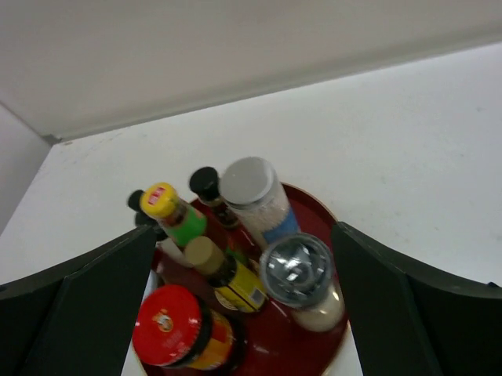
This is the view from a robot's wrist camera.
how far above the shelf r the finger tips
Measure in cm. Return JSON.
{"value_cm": 25.6}
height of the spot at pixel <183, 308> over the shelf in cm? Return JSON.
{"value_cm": 13.7}
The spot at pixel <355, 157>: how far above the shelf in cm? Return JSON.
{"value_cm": 0.0}
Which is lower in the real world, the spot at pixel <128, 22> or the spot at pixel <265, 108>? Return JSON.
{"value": "spot at pixel <265, 108>"}
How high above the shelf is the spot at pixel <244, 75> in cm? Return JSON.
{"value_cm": 3.3}
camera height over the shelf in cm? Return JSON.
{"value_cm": 38.0}
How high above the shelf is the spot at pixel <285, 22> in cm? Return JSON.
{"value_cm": 11.6}
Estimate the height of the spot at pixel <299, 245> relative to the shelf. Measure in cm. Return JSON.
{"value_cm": 13.5}
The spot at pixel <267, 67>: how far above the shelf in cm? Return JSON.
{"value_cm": 3.7}
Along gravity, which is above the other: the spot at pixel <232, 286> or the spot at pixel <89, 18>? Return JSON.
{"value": "spot at pixel <89, 18>"}
